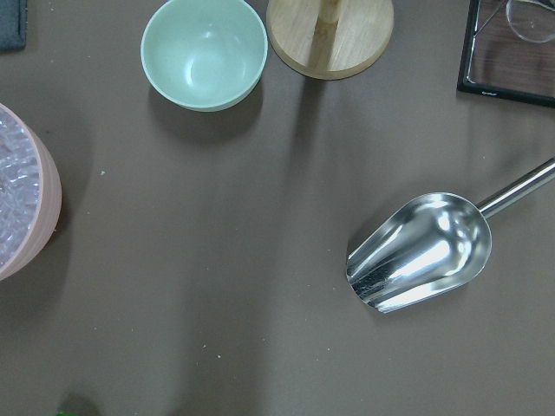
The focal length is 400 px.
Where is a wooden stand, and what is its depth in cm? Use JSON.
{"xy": [328, 39], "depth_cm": 46.8}
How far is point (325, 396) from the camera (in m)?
0.422
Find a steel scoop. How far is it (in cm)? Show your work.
Pixel: (430, 249)
Edges: (441, 193), (472, 278)
Size in the image = √((472 - 441)² + (278 - 193)²) = 90 px
Real size ≈ 9.0 cm
Distance from the camera = focal length · real size / size in the image = 400 · 9.0 / 90 = 40.0 cm
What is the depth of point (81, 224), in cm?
45.8
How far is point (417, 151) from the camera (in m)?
0.456
